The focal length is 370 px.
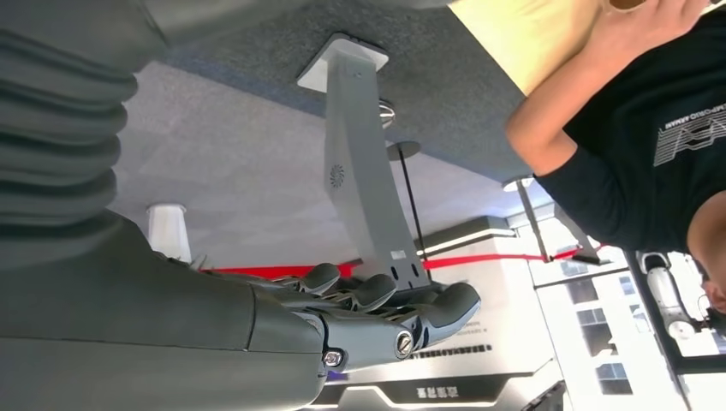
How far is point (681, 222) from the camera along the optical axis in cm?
73.0

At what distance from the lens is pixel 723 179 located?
2.345 feet

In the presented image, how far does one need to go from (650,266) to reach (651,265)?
11 millimetres

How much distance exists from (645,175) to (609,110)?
0.151 metres

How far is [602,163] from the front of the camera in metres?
0.758

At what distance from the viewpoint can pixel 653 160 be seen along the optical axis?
0.742 meters

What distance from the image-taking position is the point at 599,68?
0.497m

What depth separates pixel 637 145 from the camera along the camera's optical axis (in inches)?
29.42

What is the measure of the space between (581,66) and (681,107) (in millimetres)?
395

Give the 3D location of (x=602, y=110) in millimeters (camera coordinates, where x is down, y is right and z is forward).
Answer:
(-211, 508, 773)

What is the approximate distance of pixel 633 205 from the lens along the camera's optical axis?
29.80 inches

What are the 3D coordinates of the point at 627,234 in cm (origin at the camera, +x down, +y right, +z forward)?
(5.0, 56.0, 77.2)

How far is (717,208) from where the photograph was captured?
694 millimetres

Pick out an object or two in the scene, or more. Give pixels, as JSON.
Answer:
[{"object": "grey ribbed cover", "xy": [52, 138]}]
